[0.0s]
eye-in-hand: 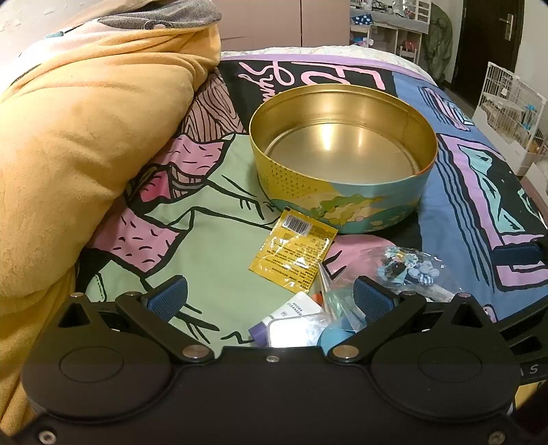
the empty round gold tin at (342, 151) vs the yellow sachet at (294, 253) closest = yellow sachet
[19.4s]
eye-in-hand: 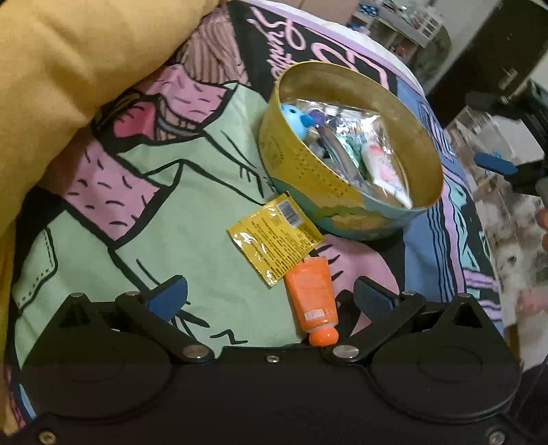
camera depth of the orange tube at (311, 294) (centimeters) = 24.6
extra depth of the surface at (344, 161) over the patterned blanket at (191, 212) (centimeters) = 5.0
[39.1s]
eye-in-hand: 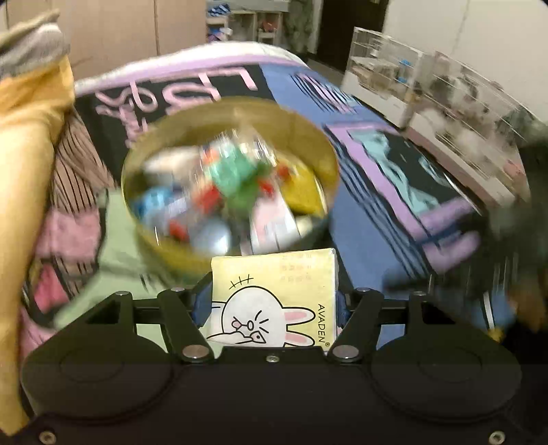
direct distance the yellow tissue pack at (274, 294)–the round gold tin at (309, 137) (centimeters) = 29.8
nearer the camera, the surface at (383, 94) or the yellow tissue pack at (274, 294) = yellow tissue pack at (274, 294)
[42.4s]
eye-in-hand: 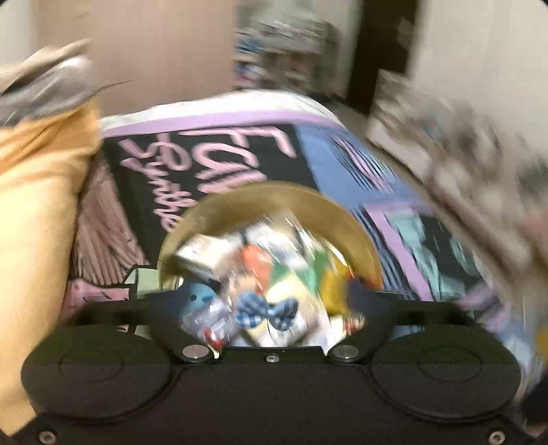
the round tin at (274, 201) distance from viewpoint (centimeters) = 40.3
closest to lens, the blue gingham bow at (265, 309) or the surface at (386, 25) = blue gingham bow at (265, 309)
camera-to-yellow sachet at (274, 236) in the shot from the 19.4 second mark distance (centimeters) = 26.7
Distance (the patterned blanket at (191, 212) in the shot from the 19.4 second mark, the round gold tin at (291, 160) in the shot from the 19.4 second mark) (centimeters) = 11.6
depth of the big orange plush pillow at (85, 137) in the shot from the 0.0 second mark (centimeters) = 24.9
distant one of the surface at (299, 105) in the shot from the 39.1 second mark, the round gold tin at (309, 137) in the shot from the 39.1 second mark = surface at (299, 105) in the shot from the 39.1 second mark
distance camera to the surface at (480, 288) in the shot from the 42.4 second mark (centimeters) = 35.4
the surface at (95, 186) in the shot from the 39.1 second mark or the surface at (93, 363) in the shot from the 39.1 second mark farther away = surface at (95, 186) in the shot from the 39.1 second mark
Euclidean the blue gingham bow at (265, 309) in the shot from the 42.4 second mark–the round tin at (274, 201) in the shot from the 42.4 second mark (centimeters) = 19.8
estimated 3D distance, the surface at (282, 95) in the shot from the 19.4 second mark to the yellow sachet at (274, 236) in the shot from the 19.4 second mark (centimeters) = 22.2
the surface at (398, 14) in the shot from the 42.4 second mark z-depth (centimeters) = 153.4
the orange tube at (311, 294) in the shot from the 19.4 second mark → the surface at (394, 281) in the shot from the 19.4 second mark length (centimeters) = 12.2
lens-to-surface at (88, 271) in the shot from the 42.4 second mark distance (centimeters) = 31.8
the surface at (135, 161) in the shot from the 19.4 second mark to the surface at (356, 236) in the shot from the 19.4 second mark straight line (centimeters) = 26.6
